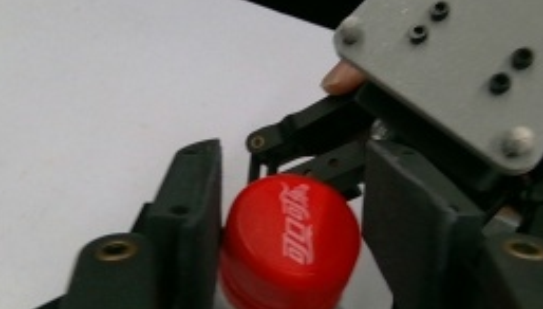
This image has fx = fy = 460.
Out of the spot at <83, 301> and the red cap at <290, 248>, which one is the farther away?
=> the red cap at <290, 248>
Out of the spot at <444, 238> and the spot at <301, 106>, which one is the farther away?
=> the spot at <301, 106>
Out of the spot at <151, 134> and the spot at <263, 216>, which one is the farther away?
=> the spot at <151, 134>
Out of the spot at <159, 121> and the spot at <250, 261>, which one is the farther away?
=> the spot at <159, 121>
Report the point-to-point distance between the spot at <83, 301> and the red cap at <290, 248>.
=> 4.4 cm
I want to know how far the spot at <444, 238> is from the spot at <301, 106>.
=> 35.0 cm
